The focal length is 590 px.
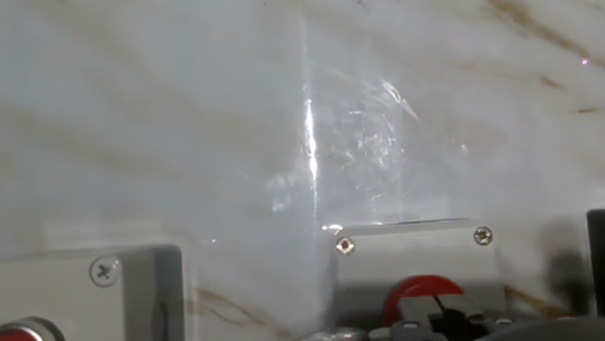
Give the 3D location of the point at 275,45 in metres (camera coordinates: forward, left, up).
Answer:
(0.326, 0.015, 0.069)

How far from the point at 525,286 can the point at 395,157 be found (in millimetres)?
97

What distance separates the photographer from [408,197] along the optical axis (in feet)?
1.032

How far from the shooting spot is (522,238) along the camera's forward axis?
308 millimetres

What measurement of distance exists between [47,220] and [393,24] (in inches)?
8.47

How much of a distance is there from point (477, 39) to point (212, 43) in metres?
0.145

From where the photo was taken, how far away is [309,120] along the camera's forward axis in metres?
0.322

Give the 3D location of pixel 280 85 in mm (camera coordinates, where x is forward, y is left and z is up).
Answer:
(324, 12, 46)

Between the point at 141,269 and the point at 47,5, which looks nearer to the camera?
the point at 141,269

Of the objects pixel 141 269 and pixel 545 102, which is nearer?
pixel 141 269

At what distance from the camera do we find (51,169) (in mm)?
330

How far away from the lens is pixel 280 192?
1.049ft

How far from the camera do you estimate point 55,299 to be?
0.238 metres

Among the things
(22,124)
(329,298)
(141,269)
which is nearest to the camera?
(141,269)

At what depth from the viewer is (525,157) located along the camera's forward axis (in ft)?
1.022

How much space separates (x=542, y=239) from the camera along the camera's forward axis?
0.307 meters

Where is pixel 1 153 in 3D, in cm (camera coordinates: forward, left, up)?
(33.2, 16.3, 0.9)

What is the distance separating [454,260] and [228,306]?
13.1 cm

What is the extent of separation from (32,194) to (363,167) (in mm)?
180

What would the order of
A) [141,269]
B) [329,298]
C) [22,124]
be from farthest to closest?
[22,124] > [329,298] > [141,269]

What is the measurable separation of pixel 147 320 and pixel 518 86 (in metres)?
0.221

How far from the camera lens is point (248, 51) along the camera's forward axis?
32.7 centimetres

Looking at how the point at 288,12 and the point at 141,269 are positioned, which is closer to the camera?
the point at 141,269
